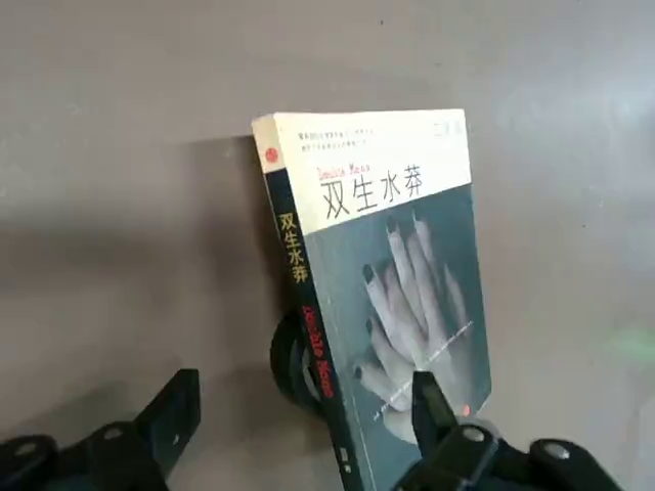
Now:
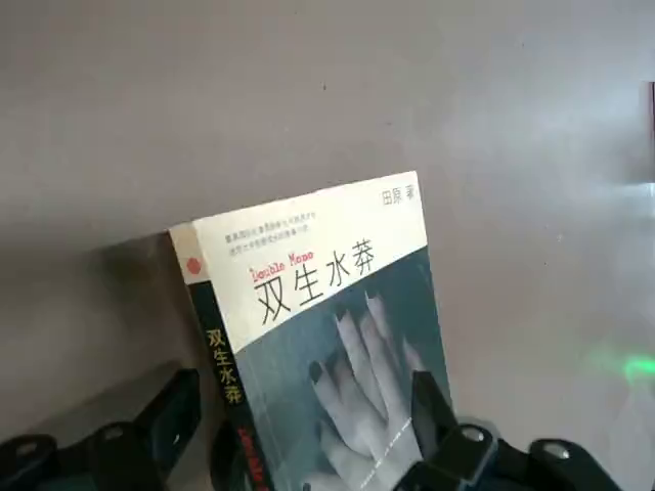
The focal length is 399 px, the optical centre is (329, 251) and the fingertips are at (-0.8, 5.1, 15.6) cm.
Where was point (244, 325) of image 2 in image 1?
[311, 215]
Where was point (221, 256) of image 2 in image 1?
[295, 150]
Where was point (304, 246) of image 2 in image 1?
[362, 158]
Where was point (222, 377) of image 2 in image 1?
[291, 259]
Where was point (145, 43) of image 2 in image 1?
out of view
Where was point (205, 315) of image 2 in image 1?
[279, 202]
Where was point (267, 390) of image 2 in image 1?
[329, 276]
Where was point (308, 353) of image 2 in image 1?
[362, 255]
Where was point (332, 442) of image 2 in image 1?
[380, 339]
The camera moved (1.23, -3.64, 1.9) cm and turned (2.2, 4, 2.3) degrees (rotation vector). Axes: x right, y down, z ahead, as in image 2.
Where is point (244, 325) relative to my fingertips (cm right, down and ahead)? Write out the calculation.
In image 1: (311, 215)
Lens distortion: small
Corrected for the turn = (311, 215) rotated by (-2.2, -4, -2.3) degrees = (282, 232)
Shift in y = 232 − 325 = -93 px
Pixels from centre = 232 − 251 = -19 px
Depth = (focal length × move down − pixels from centre × move ahead) / shift = (399 × (-3.64) − (-19) × 1.9) / (-93) = (-1452.36 − (-36.1)) / (-93) = -1416.26 / (-93) = 15.2 cm
Right of the camera = (x − centre x) × depth / focal length = (244 − 329) × 15.2 / 399 = -3.2 cm
Down from the camera = (y − centre y) × depth / focal length = (325 − 251) × 15.2 / 399 = 2.8 cm
Offset = (right, down, depth) − fingertips = (-3.2, 2.8, 15.2) − (-0.8, 5.1, 15.6) = (-2.4, -2.3, -0.4) cm
Between the fingers? no
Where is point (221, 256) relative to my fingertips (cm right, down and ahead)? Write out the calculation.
In image 1: (295, 150)
Lens distortion: small
Corrected for the turn = (295, 150) rotated by (-2.2, -4, -2.3) degrees = (263, 167)
Shift in y = 167 − 256 = -89 px
Pixels from centre = 167 − 251 = -84 px
Depth = (focal length × move down − pixels from centre × move ahead) / shift = (399 × (-3.64) − (-84) × 1.9) / (-89) = (-1452.36 − (-159.6)) / (-89) = -1292.76 / (-89) = 14.5 cm
Right of the camera = (x − centre x) × depth / focal length = (221 − 329) × 14.5 / 399 = -3.9 cm
Down from the camera = (y − centre y) × depth / focal length = (256 − 251) × 14.5 / 399 = 0.2 cm
Offset = (right, down, depth) − fingertips = (-3.9, 0.2, 14.5) − (-0.8, 5.1, 15.6) = (-3.1, -4.9, -1.1) cm
Between the fingers? no
